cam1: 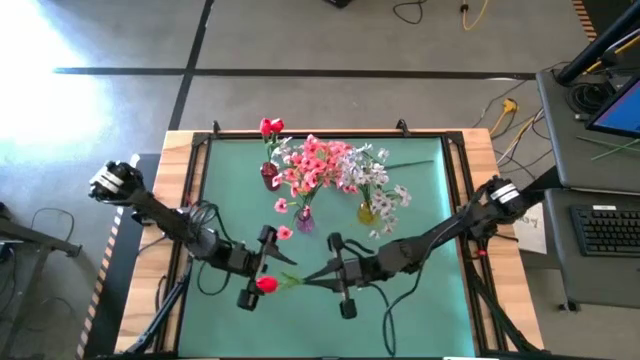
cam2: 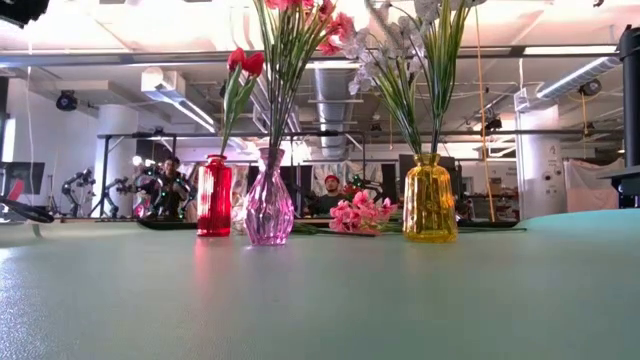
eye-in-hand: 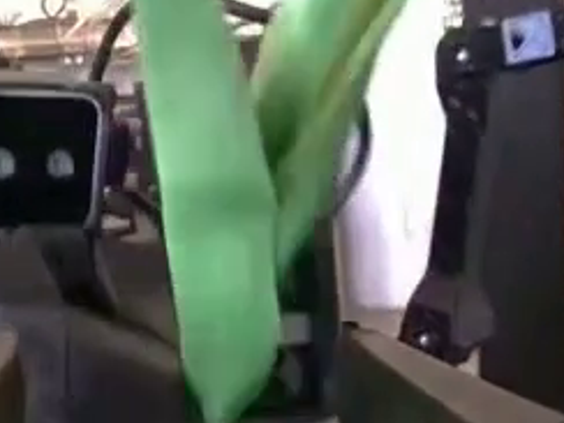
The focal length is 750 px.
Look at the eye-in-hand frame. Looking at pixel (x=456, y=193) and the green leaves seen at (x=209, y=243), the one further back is pixel (x=456, y=193).
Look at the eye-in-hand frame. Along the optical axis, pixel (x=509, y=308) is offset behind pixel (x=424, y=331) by 221.4 centimetres.
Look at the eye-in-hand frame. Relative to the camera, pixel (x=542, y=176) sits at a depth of 274.4 centimetres.
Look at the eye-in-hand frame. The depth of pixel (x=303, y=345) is 23.4 centimetres.
